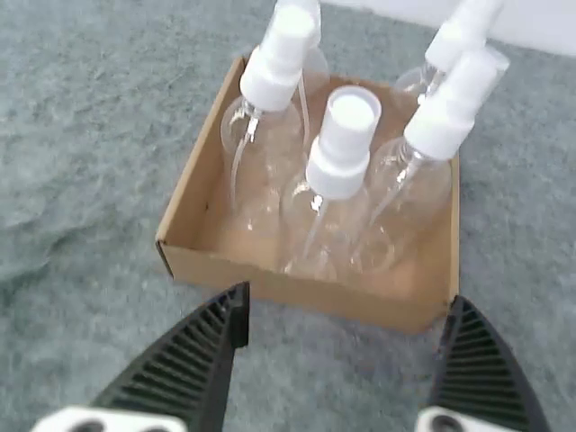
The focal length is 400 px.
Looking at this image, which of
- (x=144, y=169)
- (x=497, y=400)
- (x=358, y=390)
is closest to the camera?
(x=497, y=400)

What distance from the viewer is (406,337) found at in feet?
0.796

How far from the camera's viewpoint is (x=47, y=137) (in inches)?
12.27

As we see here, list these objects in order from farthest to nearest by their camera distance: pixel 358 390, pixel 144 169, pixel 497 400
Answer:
pixel 144 169 > pixel 358 390 > pixel 497 400

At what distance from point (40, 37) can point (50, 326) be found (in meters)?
0.277

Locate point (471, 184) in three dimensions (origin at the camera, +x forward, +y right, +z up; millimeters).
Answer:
(311, 133, 25)

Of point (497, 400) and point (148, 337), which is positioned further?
point (148, 337)

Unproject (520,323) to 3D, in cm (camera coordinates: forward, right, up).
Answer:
(25.6, 14.1, -6.7)

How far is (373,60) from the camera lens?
1.304ft

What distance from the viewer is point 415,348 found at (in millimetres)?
239

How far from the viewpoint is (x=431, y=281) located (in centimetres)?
24.1

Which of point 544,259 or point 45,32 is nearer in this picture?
point 544,259

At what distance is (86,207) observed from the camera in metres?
0.284

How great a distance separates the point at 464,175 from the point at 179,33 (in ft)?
0.948

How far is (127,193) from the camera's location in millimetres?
293

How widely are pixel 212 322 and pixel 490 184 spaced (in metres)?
0.272

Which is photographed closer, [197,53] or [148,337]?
[148,337]

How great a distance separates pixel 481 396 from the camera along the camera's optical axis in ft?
0.275

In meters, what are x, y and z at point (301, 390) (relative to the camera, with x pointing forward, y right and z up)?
(0.226, 0.003, -0.096)

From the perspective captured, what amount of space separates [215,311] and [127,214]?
0.197 metres

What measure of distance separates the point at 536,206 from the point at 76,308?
325 mm

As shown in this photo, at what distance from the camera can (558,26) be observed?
405mm

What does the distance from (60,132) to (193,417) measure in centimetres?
30.3
